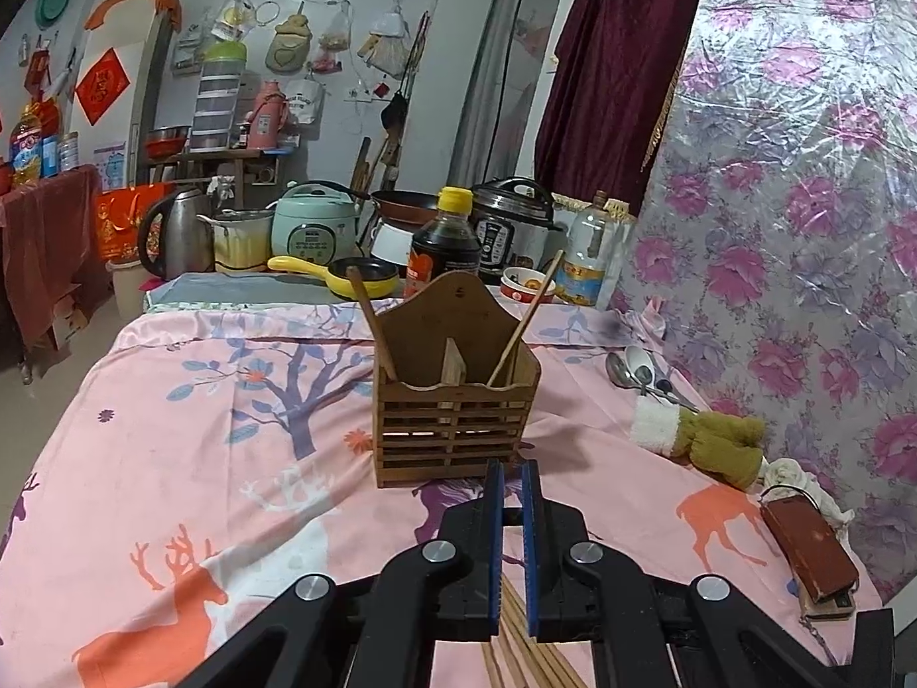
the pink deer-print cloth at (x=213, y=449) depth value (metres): 0.335
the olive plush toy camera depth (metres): 0.466
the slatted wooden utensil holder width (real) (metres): 0.151
